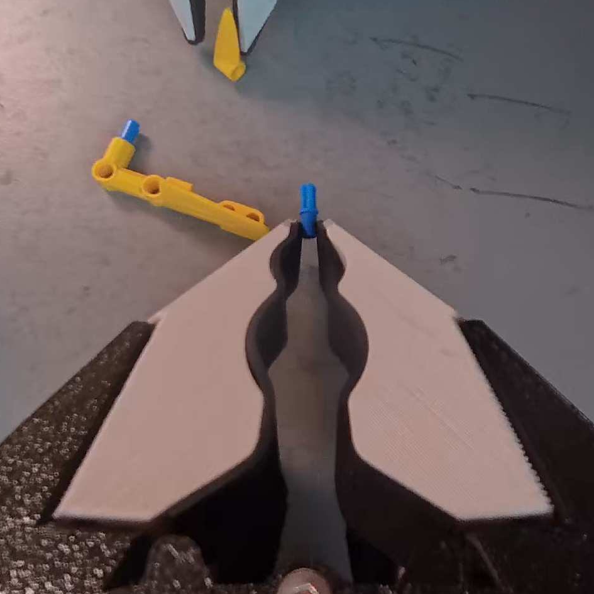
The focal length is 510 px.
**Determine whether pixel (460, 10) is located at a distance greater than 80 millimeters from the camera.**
yes

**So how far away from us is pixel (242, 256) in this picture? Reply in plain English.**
In this image, the depth of pixel (242, 256) is roughly 117 millimeters.

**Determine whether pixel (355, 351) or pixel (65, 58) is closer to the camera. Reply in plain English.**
Of pixel (355, 351) and pixel (65, 58), nearest the camera position is pixel (355, 351).

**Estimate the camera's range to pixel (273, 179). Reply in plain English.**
Pixel (273, 179) has a depth from the camera of 168 millimeters.

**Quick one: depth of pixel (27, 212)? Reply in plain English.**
Pixel (27, 212) appears at a camera distance of 162 millimeters.

